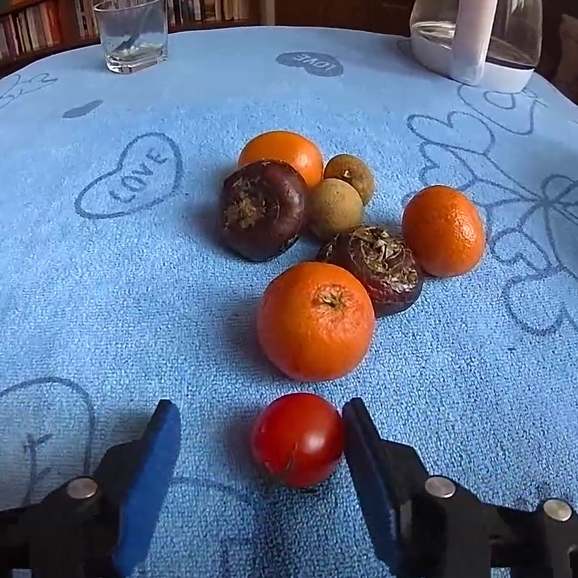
Question: Test: the large orange at (315, 313) width greater than 2 centimeters? (yes/no)
Answer: yes

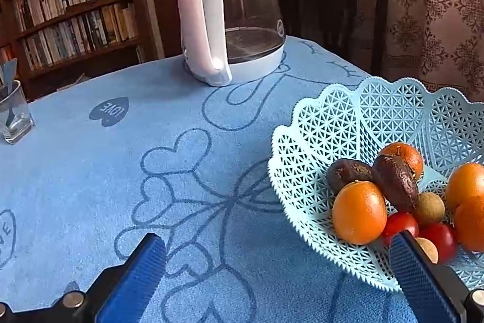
Question: Test: the orange at (359, 216) width greater than 6 centimeters? (yes/no)
Answer: no

